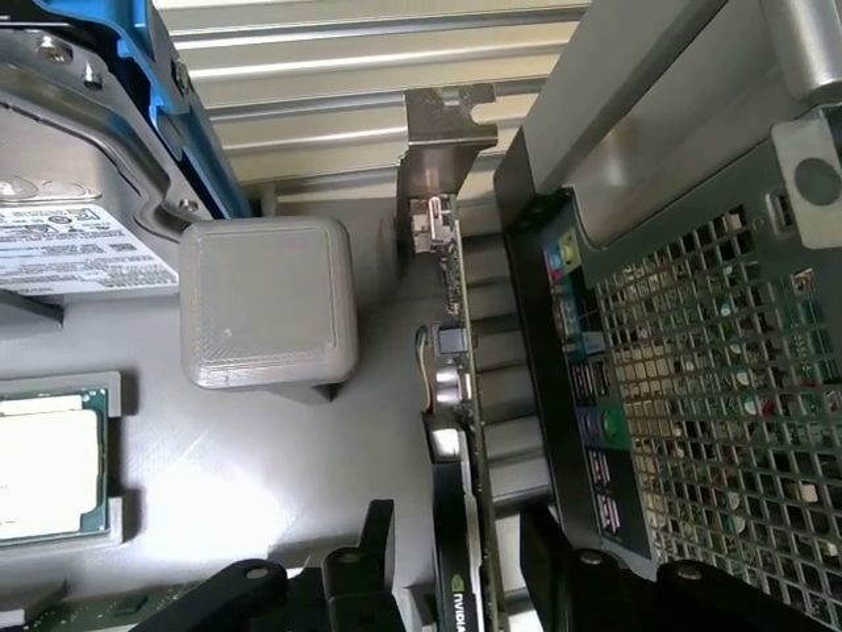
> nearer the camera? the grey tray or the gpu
The gpu.
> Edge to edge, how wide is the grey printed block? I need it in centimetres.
2.8 centimetres.
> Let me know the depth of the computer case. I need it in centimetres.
13.4 centimetres.
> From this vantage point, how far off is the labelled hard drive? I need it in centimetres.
13.4 centimetres.
